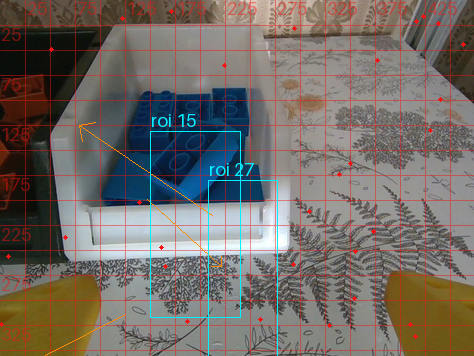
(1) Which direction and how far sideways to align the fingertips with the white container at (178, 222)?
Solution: 3.3 centimeters left.
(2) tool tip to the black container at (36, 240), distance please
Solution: About 12.3 centimeters.
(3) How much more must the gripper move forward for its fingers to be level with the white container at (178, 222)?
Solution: About 6.0 centimeters.
